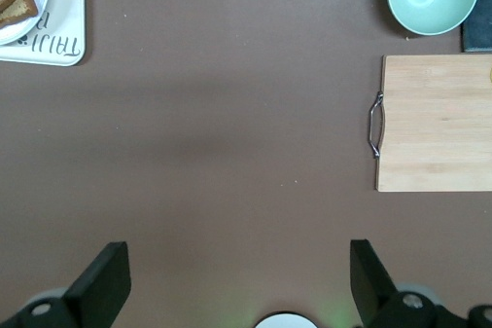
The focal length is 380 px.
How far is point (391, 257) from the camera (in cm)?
69.0
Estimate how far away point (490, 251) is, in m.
0.69
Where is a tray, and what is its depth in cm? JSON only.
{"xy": [452, 129], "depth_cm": 63.2}
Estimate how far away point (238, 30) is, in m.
0.61
